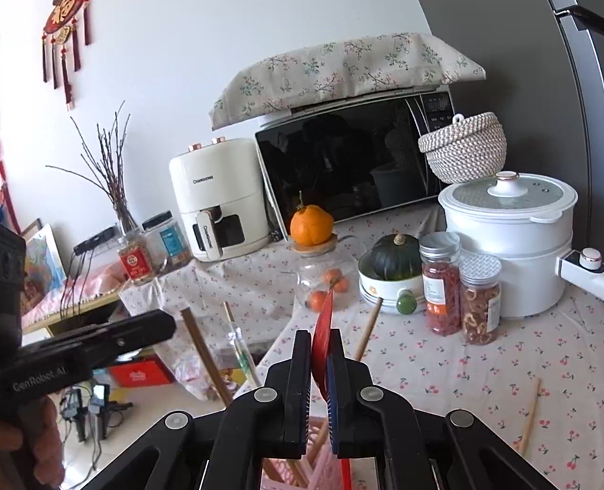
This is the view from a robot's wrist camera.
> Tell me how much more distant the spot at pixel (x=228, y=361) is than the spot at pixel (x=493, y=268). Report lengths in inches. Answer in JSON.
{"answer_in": 16.3}
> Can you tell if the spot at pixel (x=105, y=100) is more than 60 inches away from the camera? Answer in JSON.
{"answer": false}
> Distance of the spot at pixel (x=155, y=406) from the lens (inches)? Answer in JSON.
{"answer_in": 32.1}
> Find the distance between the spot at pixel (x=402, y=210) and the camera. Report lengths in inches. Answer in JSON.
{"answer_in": 26.4}
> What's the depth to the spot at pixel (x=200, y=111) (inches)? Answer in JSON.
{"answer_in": 32.2}
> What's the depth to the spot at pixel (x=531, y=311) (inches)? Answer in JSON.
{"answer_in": 12.5}
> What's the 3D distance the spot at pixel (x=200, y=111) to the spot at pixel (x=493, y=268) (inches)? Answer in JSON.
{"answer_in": 35.1}
